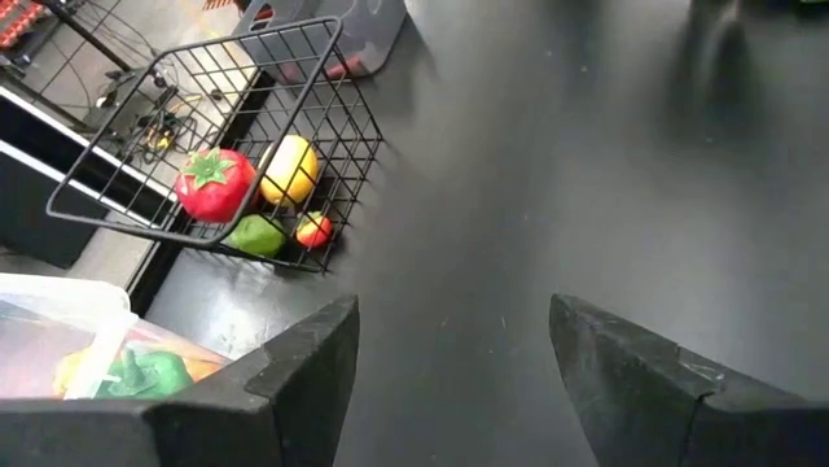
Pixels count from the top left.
Q1. Sweeping your gaze up the frame from its lower edge, which would you notice first, the green pepper at (153, 375) or the red pepper at (216, 175)?
A1. the green pepper

Q2. Treating the image as a 2D array with row 0 at the bottom, is the red pepper at (216, 175) in a lower-numbered row than the green pepper at (153, 375)?
A2. no

